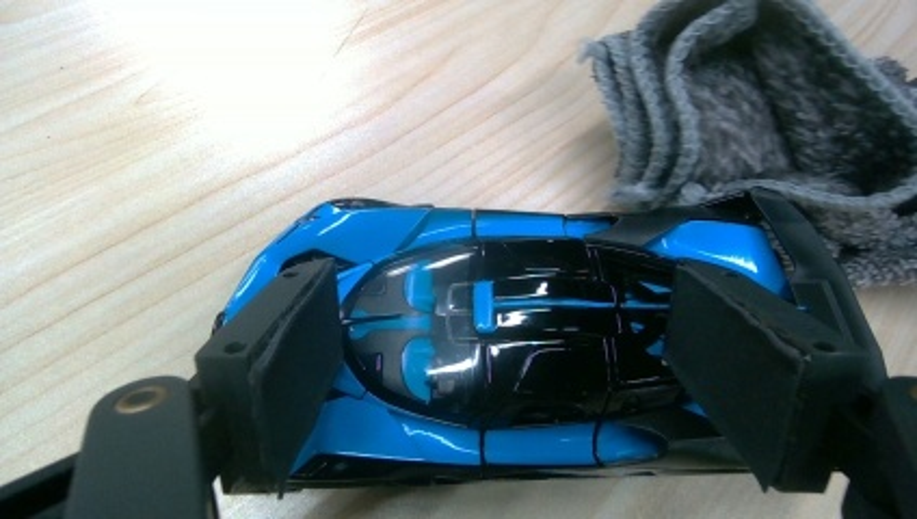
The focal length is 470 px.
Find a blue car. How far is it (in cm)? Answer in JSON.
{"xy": [504, 379], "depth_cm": 8.6}
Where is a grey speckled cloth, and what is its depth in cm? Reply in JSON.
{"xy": [749, 102], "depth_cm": 14.4}
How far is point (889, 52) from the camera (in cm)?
21.8
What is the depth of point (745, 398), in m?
0.07
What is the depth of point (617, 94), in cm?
14.2
